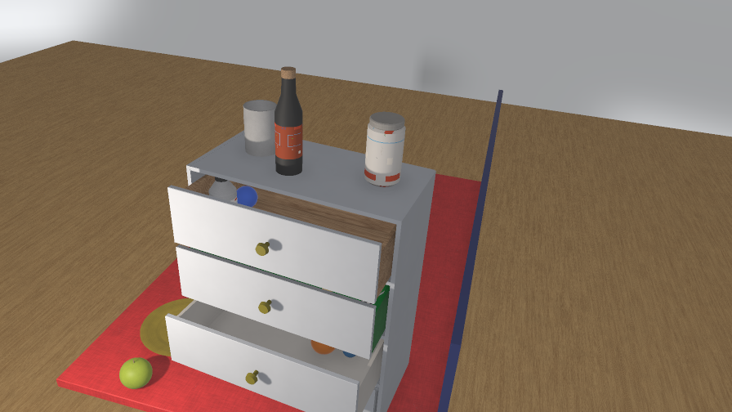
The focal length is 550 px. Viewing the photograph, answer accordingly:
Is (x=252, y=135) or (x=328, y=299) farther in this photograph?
(x=252, y=135)

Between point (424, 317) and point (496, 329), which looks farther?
point (496, 329)

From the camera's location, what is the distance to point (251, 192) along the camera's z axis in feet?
4.442

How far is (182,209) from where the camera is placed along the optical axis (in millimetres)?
1183

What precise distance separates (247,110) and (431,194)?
468mm

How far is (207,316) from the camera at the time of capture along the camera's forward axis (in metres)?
1.430

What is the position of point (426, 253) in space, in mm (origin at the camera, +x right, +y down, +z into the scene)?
(227, 181, 2094)

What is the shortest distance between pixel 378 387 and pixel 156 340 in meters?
0.687

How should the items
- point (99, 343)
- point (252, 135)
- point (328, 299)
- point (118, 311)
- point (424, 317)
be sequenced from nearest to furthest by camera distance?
point (328, 299), point (252, 135), point (99, 343), point (424, 317), point (118, 311)

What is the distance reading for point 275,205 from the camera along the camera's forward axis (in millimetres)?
1404

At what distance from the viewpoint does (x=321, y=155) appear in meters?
1.325

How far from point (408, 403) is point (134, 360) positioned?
732mm

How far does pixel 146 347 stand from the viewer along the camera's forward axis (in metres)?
1.576

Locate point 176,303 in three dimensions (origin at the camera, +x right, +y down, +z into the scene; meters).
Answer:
(-0.596, 0.308, 1.744)

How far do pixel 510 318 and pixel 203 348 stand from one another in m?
1.876

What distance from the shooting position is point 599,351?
8.565 ft

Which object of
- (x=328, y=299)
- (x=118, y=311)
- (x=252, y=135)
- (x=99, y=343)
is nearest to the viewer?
(x=328, y=299)

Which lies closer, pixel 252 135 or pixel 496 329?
pixel 252 135

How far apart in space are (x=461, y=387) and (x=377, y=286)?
147.6cm

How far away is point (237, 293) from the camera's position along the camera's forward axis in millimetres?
1241

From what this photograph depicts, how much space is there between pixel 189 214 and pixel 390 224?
45.3cm

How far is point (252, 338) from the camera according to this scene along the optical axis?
1420mm

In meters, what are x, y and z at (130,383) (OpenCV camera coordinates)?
(-0.607, 0.458, 1.426)
